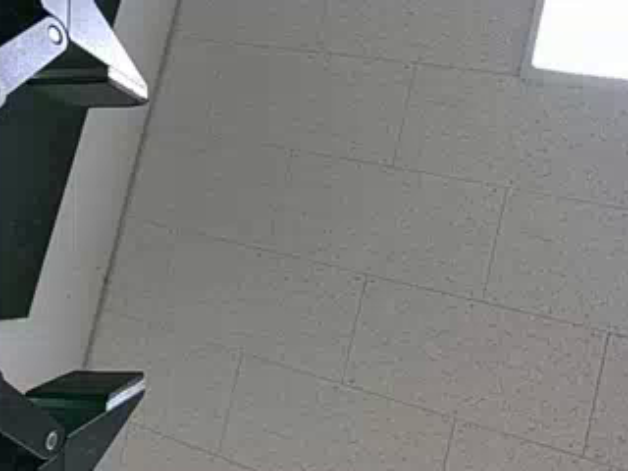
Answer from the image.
Let me know the depth of the spot at <623, 338>. Seen from the camera, the spot at <623, 338> lies at a depth of 36.9 inches.
Camera distance of the spot at <273, 428>? The camera sees the spot at <273, 428> at a depth of 45.3 inches.
How far would I have to move to get from the spot at <519, 344> to the spot at <591, 375> in a straight line? distance from the spot at <519, 344> to the spot at <591, 375> is roughly 6.9 inches
how far away is the spot at <591, 375> from the camera in this shot The distance between the lens and the spot at <591, 375> is 37.3 inches.
Give me the range from the camera to the spot at <554, 260>. The picture puts the spot at <554, 260> at a depth of 39.2 inches.
Need depth of the spot at <619, 83> from the camera. The spot at <619, 83> has a depth from the camera of 39.0 inches.
How far away from the viewer does the spot at <193, 205> sit? Along the camera's viewing axis, the spot at <193, 205> is 50.8 inches out.
